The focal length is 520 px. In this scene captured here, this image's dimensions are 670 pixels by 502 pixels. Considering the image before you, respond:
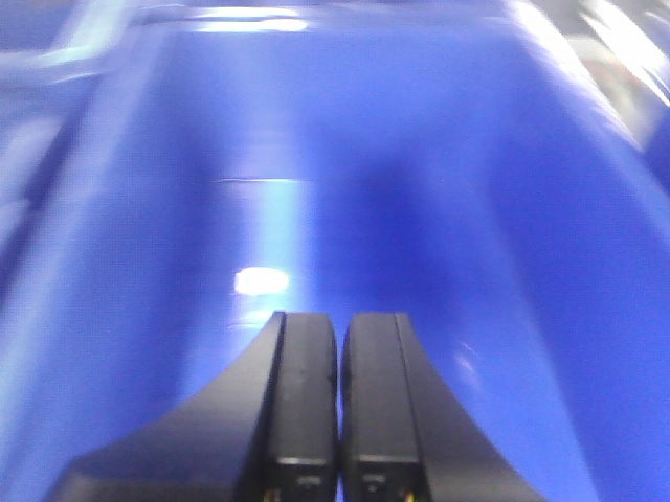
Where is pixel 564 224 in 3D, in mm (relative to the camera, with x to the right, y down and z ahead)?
(185, -3, 399)

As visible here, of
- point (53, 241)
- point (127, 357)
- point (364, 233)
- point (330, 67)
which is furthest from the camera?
point (364, 233)

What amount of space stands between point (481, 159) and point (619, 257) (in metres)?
0.227

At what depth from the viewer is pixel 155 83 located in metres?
0.404

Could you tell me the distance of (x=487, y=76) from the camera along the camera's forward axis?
480mm

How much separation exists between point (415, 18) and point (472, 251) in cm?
22.2

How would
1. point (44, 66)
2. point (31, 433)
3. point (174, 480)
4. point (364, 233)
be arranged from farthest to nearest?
point (364, 233) → point (44, 66) → point (31, 433) → point (174, 480)

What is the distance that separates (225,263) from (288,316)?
14.52 inches

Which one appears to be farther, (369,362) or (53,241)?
(53,241)

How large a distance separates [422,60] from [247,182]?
21.4 centimetres

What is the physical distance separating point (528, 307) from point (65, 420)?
35.9cm

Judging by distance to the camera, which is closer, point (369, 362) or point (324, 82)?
point (369, 362)

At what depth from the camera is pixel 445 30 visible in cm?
45.7

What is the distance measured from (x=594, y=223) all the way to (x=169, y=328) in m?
0.320

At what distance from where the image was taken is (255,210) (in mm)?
523

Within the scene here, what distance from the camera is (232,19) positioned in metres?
0.459

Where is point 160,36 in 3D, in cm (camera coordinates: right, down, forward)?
(-13.6, -16.1, 43.5)

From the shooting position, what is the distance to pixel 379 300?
1.485ft

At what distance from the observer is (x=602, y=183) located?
354mm

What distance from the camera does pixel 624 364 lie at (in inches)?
12.85

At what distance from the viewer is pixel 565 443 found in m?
0.367

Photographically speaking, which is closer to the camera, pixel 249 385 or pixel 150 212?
pixel 249 385

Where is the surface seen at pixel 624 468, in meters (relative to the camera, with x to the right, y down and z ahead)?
(0.188, 0.150, 0.324)
